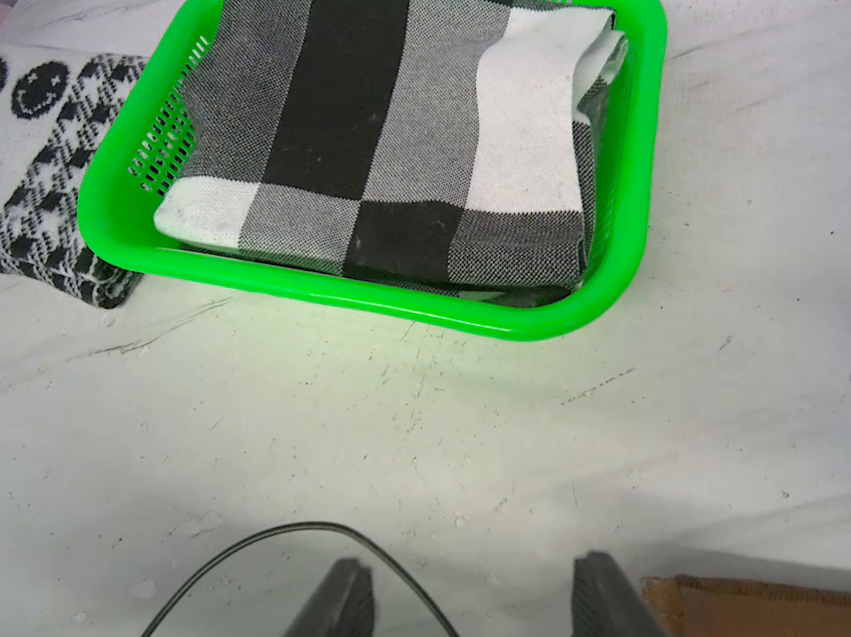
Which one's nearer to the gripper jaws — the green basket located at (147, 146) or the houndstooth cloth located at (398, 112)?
Should be the houndstooth cloth.
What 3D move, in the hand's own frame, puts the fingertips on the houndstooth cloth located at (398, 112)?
Move the gripper 5.2 cm to the left, 4.2 cm up and 31.5 cm forward.
